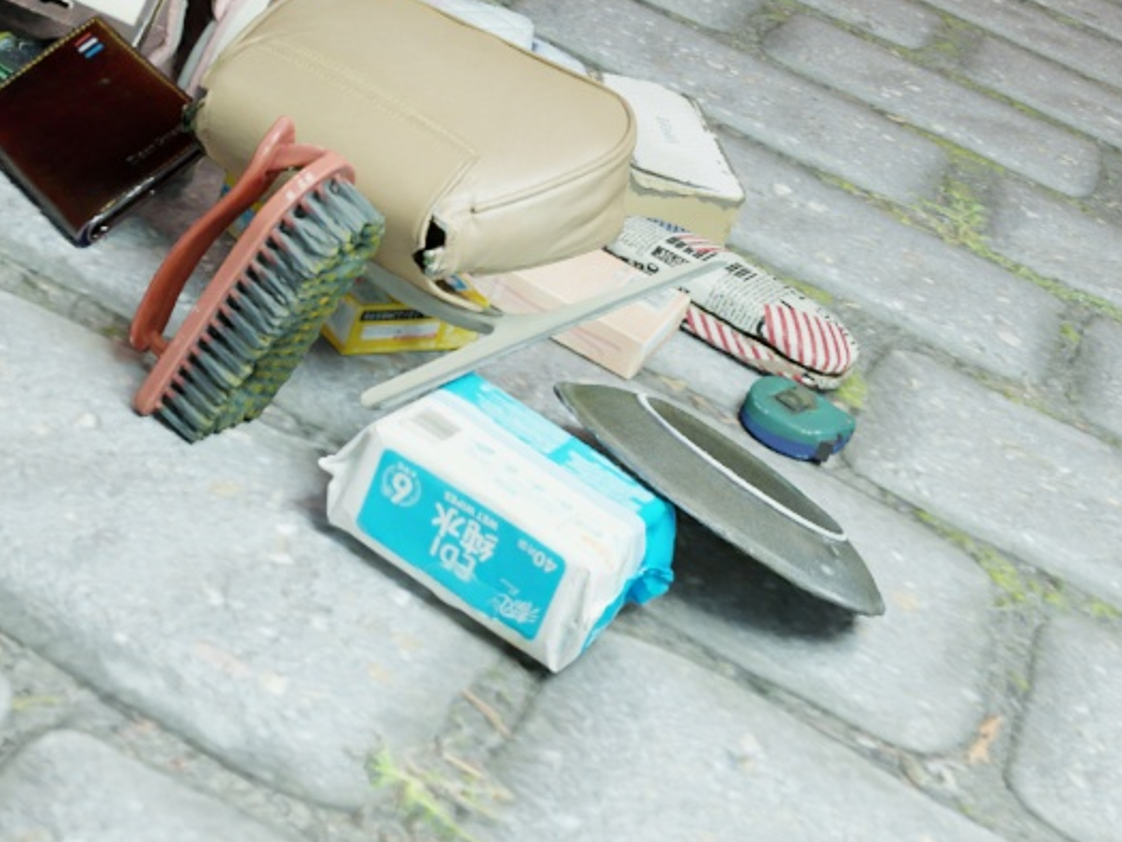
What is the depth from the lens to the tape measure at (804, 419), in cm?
104.9
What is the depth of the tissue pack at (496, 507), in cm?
82.5
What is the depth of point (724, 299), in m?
1.107
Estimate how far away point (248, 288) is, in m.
0.817
